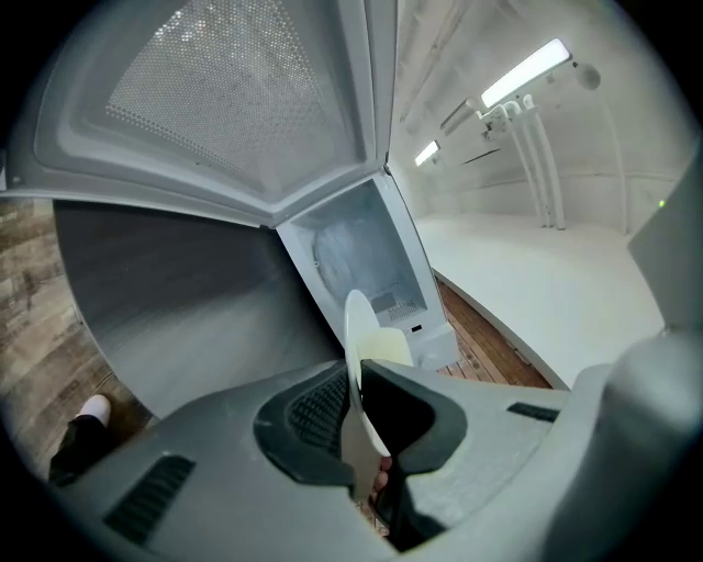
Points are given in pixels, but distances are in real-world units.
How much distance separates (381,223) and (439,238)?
7.240ft

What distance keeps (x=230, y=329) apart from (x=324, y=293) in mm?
203

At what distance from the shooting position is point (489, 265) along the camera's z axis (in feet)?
3.86

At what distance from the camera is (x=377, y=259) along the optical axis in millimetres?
575

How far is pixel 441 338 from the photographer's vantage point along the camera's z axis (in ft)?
1.01

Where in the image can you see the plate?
[361,330]

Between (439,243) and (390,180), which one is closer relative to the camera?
(390,180)

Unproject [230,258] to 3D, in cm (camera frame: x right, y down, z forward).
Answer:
(-16.1, -2.6, 19.0)

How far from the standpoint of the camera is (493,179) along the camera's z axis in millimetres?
1889

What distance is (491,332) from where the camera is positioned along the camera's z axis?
2.686 ft

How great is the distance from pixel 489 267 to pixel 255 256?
158.2 centimetres

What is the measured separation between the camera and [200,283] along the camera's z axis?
0.452ft

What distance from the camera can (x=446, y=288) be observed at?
143.8cm

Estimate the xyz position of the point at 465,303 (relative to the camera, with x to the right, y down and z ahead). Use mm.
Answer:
(882, 197, 1146)

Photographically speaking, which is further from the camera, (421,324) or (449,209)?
(449,209)

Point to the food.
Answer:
(385, 350)

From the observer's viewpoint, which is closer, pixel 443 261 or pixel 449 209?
pixel 443 261

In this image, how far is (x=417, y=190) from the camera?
4.30 meters

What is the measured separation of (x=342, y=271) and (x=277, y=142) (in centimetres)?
41.5
